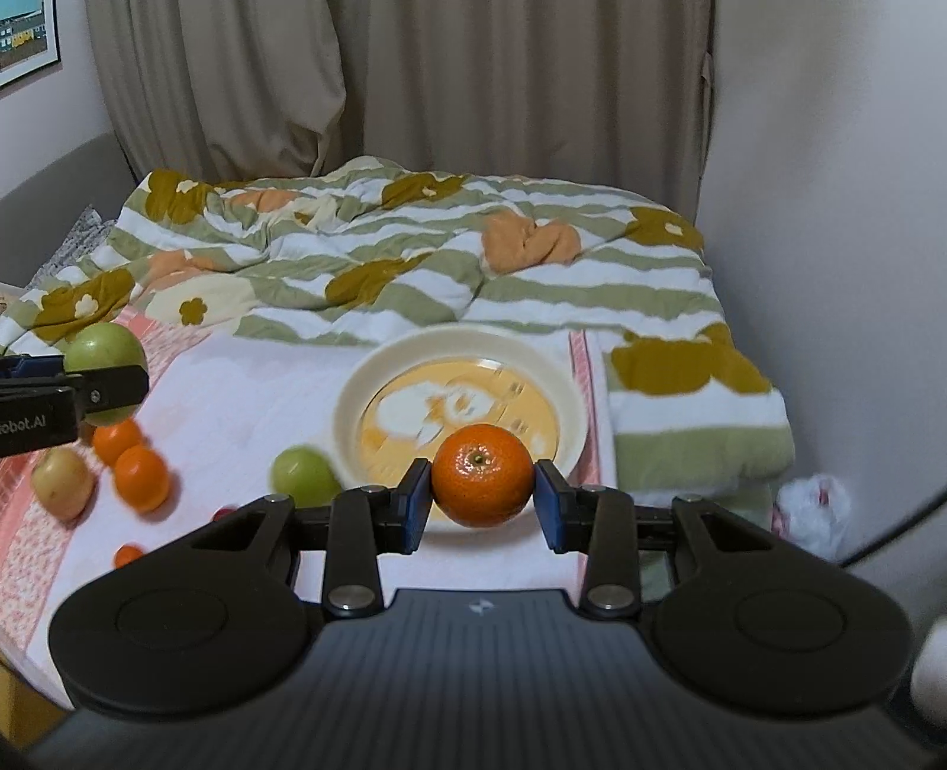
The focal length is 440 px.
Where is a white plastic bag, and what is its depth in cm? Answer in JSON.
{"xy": [814, 513], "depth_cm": 53.3}
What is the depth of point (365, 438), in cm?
35.2
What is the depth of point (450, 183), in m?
1.22
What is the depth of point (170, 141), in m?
1.23
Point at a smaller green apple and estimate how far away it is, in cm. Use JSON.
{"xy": [303, 474], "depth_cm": 28.2}
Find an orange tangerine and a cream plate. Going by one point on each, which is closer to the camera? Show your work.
Orange tangerine: at (483, 477), depth ≈ 12.9 cm
Cream plate: at (356, 391), depth ≈ 36.7 cm
Depths: 12.9 < 36.7
Closer to the camera: orange tangerine
